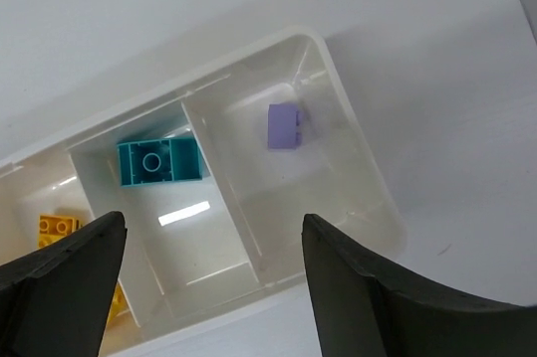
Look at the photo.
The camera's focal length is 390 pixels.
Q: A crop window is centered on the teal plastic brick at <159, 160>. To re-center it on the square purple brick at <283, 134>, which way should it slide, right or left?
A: Right
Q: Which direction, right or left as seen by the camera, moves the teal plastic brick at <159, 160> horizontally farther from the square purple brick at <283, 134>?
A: Left
